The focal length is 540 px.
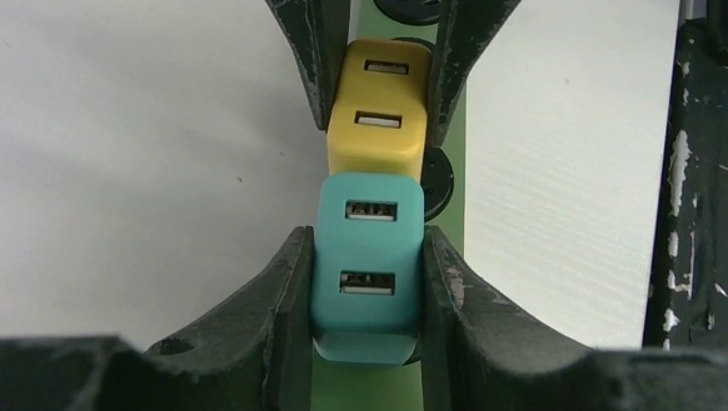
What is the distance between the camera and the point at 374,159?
0.456 ft

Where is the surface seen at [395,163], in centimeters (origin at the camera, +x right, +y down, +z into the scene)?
(0.8, -1.1, 14.0)

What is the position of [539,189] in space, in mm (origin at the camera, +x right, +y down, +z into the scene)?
(77, -7, 234)

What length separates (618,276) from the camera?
0.222 meters

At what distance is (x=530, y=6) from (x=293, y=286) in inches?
9.18

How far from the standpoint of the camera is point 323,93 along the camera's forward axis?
140mm

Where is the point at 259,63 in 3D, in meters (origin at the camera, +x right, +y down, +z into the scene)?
(-0.048, -0.065, 0.244)

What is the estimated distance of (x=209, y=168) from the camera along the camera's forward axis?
0.221 meters

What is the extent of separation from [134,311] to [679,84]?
27.2 centimetres

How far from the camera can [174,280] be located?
0.203 meters

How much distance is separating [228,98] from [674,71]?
227 mm

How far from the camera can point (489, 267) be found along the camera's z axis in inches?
8.55

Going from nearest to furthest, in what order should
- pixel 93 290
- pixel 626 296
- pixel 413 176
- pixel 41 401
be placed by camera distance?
pixel 41 401, pixel 413 176, pixel 93 290, pixel 626 296

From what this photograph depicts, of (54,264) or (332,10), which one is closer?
(332,10)

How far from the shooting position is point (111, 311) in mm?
196

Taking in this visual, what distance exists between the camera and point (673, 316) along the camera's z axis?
0.708ft

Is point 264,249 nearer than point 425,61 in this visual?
No

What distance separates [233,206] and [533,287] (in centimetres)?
12.4

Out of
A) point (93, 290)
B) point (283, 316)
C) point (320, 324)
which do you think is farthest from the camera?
point (93, 290)

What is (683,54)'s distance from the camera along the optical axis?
0.899ft

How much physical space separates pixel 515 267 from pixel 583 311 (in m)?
0.031

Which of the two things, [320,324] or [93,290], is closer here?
[320,324]

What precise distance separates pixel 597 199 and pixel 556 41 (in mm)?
87
